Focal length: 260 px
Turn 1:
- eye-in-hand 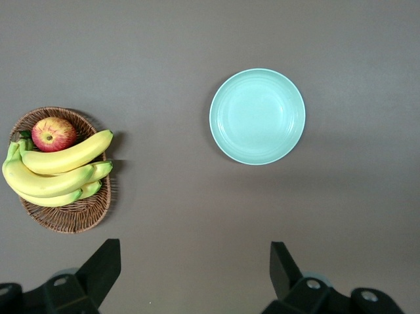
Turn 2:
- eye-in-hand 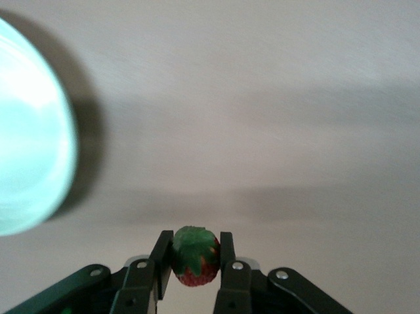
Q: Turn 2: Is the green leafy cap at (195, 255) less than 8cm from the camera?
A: No.
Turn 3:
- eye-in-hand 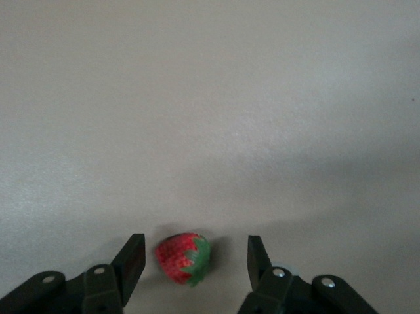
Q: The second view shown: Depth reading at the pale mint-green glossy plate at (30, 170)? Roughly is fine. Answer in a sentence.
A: The depth of the pale mint-green glossy plate at (30, 170) is 23cm.
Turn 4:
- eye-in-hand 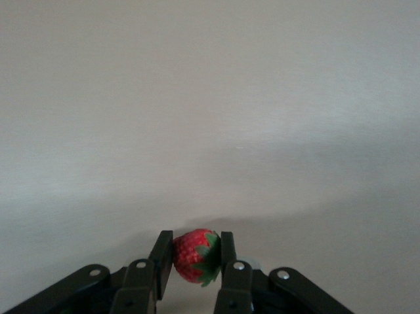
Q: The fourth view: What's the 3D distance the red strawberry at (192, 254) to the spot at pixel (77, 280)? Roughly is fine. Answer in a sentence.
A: Measured in 3D, the distance from the red strawberry at (192, 254) to the spot at pixel (77, 280) is 6cm.
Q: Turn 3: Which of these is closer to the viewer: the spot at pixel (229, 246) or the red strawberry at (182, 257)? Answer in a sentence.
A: Comparing how far the spot at pixel (229, 246) and the red strawberry at (182, 257) are from the camera, the nearer is the red strawberry at (182, 257).
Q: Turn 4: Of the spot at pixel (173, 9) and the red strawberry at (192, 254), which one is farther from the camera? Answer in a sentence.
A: Of the pair the red strawberry at (192, 254) and the spot at pixel (173, 9), the one farther out is the spot at pixel (173, 9).
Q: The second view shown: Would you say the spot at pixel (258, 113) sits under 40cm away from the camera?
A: Yes.
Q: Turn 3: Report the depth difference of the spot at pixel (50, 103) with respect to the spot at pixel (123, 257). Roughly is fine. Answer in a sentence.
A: Depth-wise, the spot at pixel (50, 103) exceeds the spot at pixel (123, 257) by 5cm.
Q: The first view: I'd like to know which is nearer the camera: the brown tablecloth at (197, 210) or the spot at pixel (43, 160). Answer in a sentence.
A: Between the spot at pixel (43, 160) and the brown tablecloth at (197, 210), the nearer to the camera turns out to be the spot at pixel (43, 160).
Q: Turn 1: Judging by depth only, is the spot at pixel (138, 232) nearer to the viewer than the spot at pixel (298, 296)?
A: No.
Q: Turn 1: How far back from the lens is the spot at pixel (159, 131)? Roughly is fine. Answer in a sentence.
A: Seen from the camera, the spot at pixel (159, 131) lies at a depth of 56cm.
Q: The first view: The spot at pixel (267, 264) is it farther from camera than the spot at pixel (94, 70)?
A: Yes.
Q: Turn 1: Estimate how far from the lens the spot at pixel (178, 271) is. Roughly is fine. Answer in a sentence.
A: The range from the camera to the spot at pixel (178, 271) is 62cm.
